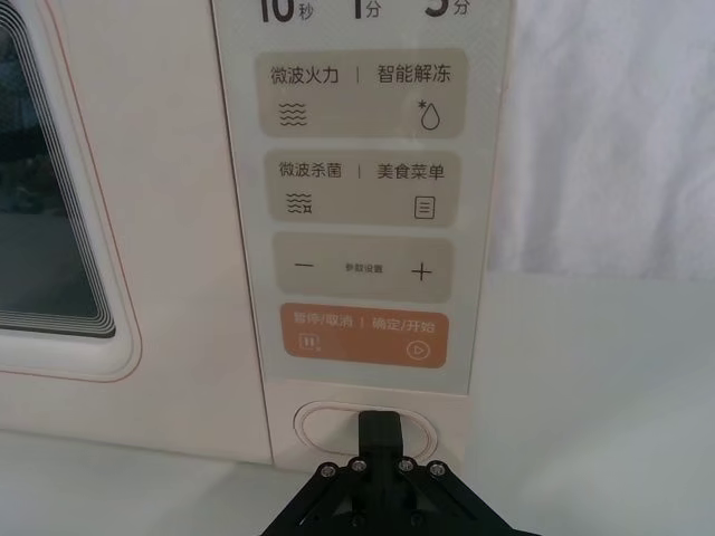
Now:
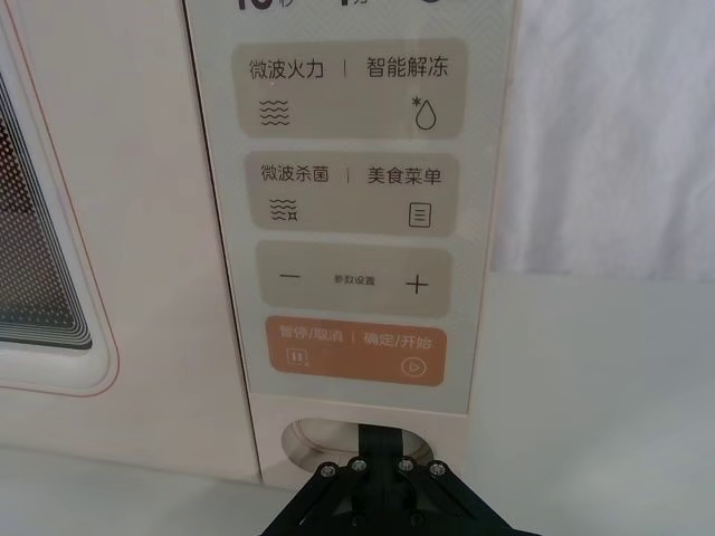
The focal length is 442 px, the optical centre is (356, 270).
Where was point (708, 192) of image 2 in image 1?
[697, 193]
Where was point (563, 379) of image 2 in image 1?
[557, 369]
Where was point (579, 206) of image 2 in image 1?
[573, 207]
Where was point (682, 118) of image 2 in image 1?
[670, 122]
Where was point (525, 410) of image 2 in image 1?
[520, 398]
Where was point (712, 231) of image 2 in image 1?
[701, 231]
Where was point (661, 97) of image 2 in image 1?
[651, 102]
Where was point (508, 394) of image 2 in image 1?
[504, 384]
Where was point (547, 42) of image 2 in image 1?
[541, 50]
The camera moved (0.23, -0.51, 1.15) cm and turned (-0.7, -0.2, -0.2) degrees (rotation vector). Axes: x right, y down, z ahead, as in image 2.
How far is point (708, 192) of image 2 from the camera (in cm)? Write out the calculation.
Match in image 1: (697, 193)
Lens distortion: small
Without the rotation = (697, 193) rotated by (0.7, 0.2, 0.2) degrees = (700, 188)
Disparity in x = 700 − 708 = -8 px, too small to triangulate
Depth ≈ 40.2 cm
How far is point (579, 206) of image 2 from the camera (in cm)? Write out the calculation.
Match in image 1: (573, 207)
Lens distortion: small
Without the rotation = (573, 207) rotated by (0.7, 0.2, 0.2) degrees = (576, 202)
Disparity in y = 202 − 206 = -4 px, too small to triangulate
Depth ≈ 43.2 cm
